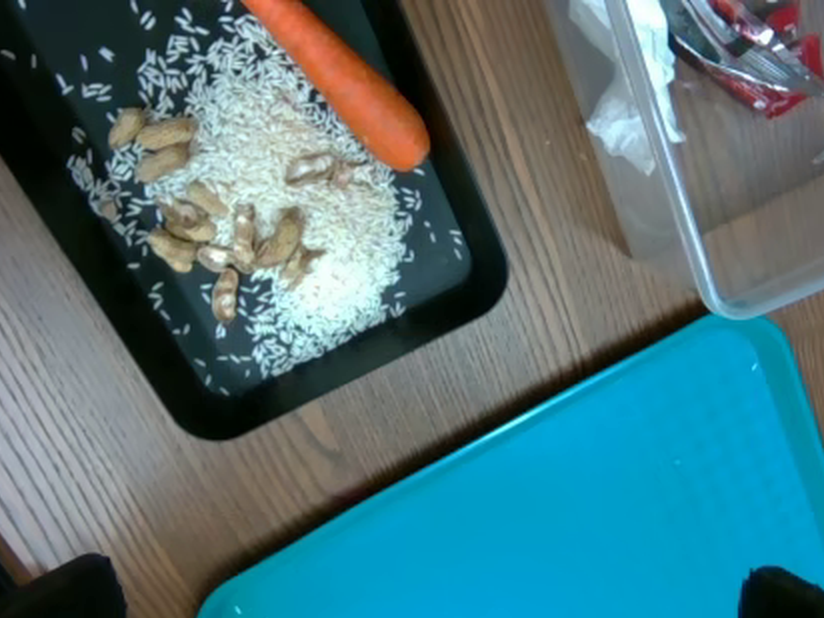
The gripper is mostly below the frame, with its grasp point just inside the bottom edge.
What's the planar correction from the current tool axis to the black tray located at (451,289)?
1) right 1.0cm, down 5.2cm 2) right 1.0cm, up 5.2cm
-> 1) right 1.0cm, down 5.2cm
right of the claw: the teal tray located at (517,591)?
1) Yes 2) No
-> 1) Yes
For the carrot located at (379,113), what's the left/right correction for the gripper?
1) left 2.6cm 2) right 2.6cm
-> 1) left 2.6cm
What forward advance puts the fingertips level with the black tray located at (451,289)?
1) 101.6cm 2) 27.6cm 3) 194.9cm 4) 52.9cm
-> 2) 27.6cm
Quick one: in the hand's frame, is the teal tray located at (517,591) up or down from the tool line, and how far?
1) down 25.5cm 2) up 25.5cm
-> 1) down 25.5cm
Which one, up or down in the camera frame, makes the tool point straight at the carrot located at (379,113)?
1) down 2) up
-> 2) up
